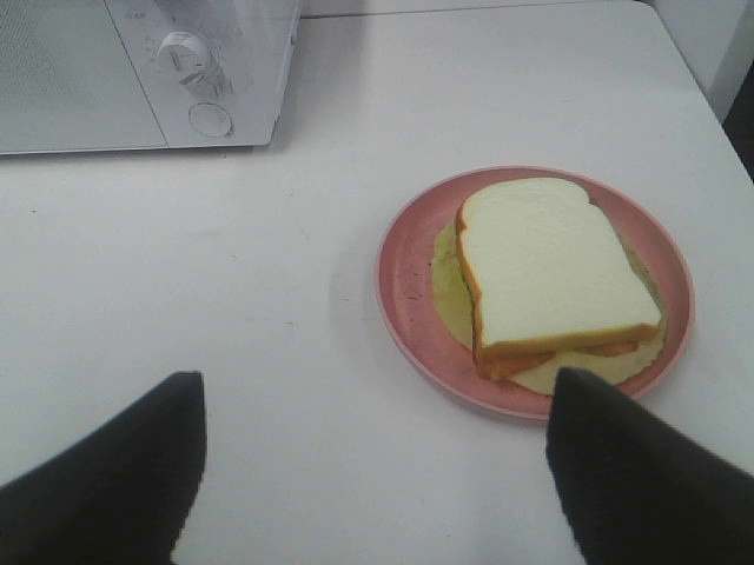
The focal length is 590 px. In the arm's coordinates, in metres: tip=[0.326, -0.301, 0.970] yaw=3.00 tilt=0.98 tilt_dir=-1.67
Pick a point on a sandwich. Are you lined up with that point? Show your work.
Sandwich: pixel (551, 273)
Going straight down, the gripper lands: below the image
Gap right in the image ≈ 0.103 m
Gap up in the image ≈ 0.158 m
Image right, in the arm's axes = (cos(yaw), sin(yaw)) = (cos(3.00), sin(3.00)) = (-0.990, 0.141)
Image up, in the arm's axes = (-sin(yaw), cos(yaw)) = (-0.141, -0.990)
Move = gap right × image right + gap up × image up = 0.103 × (-0.990, 0.141) + 0.158 × (-0.141, -0.990) = (-0.124, -0.142) m
New position = tip + move = (0.326, -0.301) + (-0.124, -0.142) = (0.202, -0.443) m
Distance to move = √((-0.124)² + (-0.142)²) = 0.189 m
Lined up (within 0.02 m)? 0.189 ≥ 0.02, so no
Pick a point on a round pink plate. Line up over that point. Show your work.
Round pink plate: pixel (399, 284)
Going straight down, the gripper lands: below the image
Gap right in the image ≈ 0.009 m
Gap up in the image ≈ 0.180 m
Image right, in the arm's axes = (cos(yaw), sin(yaw)) = (cos(3.00), sin(3.00)) = (-0.990, 0.141)
Image up, in the arm's axes = (-sin(yaw), cos(yaw)) = (-0.141, -0.990)
Move = gap right × image right + gap up × image up = 0.009 × (-0.990, 0.141) + 0.180 × (-0.141, -0.990) = (-0.034, -0.177) m
New position = tip + move = (0.326, -0.301) + (-0.034, -0.177) = (0.292, -0.478) m
Distance to move = √((-0.034)² + (-0.177)²) = 0.180 m
Lined up to begin with (within 0.02 m)? 0.180 ≥ 0.02, so no
